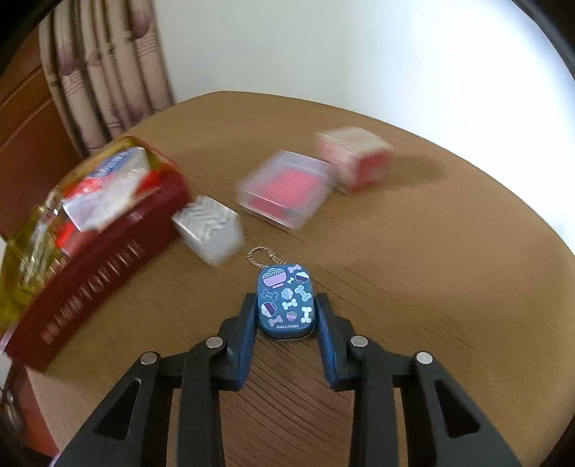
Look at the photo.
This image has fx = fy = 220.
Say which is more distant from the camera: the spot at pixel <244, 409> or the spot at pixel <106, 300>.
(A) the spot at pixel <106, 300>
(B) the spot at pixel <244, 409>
A
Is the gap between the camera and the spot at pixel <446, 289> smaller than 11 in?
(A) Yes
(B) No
A
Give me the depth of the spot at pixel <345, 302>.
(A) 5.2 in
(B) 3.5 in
A
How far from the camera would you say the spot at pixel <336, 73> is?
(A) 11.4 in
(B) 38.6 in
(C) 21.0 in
A
